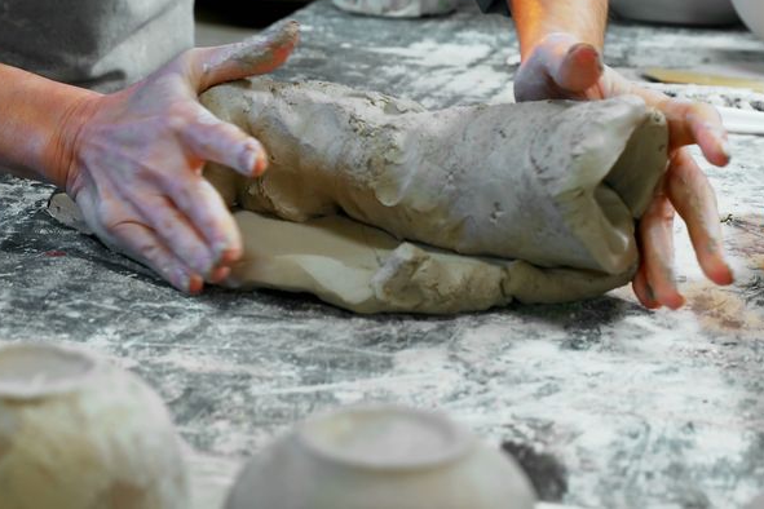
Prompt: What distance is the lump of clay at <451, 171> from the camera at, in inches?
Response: 46.5 inches.

